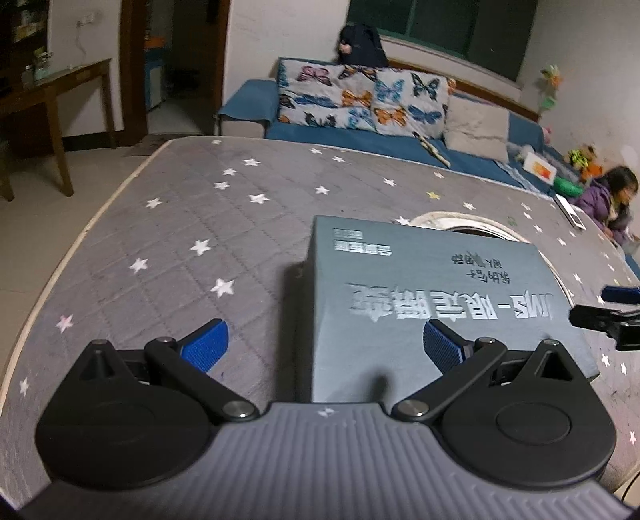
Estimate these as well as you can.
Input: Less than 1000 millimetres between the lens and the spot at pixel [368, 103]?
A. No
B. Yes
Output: A.
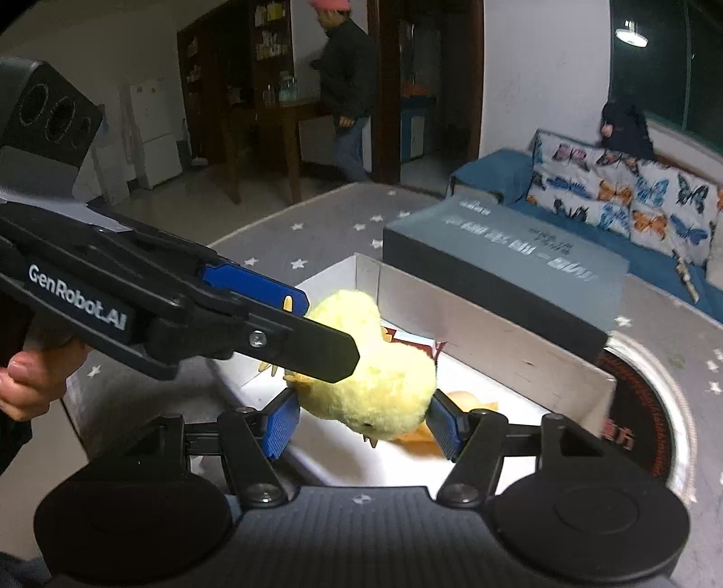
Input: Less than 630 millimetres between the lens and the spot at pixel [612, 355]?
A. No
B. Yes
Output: B.
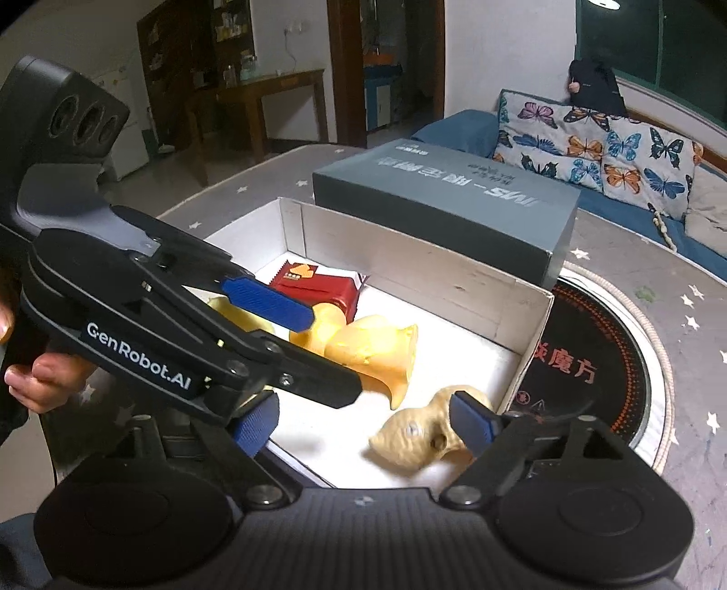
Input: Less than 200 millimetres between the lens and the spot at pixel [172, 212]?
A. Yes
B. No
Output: B.
